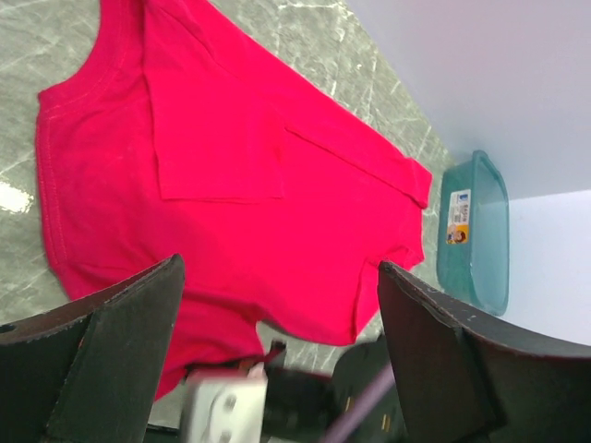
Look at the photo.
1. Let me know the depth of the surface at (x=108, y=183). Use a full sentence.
From the viewpoint of this photo, the surface at (x=108, y=183) is 329 mm away.
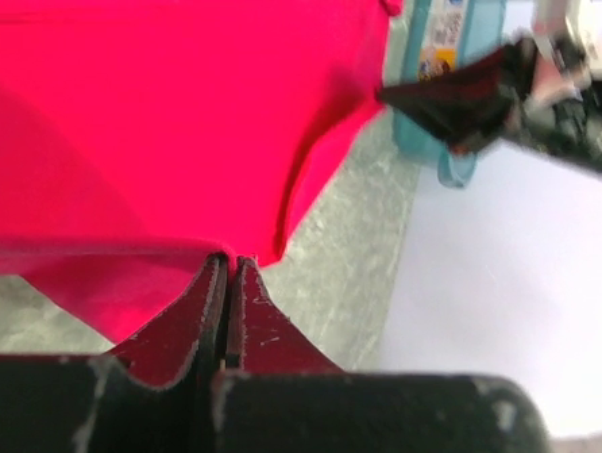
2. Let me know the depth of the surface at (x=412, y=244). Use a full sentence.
From the viewpoint of this photo, the surface at (x=412, y=244) is 922 mm away.
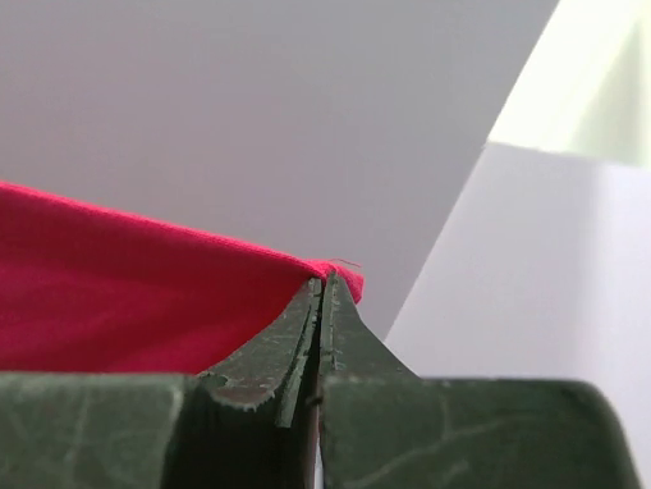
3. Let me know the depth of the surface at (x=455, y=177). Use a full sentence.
From the viewpoint of this photo, the surface at (x=455, y=177) is 770 mm away.
